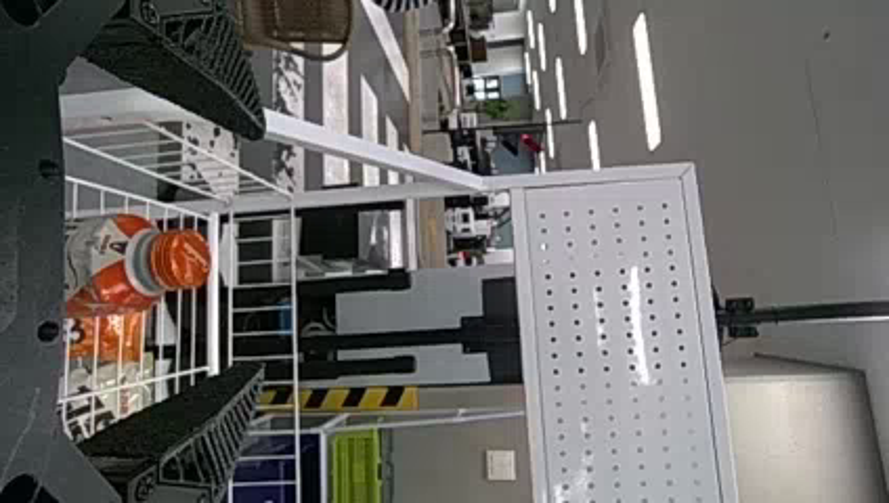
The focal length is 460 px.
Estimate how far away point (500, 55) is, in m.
8.73
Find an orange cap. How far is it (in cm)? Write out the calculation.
Position in the image: (181, 250)
Edges: (180, 231), (180, 288)
Size in the image = 288 - 231 = 57 px
Physical size: about 3.5 cm
Depth = focal length * physical size / size in the image = 460 * 3.5 / 57 = 28.2 cm
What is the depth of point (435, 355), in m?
1.99
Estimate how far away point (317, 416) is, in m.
2.05
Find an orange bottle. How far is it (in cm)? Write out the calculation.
Position in the image: (131, 263)
Edges: (132, 217), (140, 309)
Size in the image = sqrt((140 - 132)^2 + (309 - 217)^2) = 92 px
Physical size: about 5.8 cm
Depth = focal length * physical size / size in the image = 460 * 5.8 / 92 = 29.0 cm
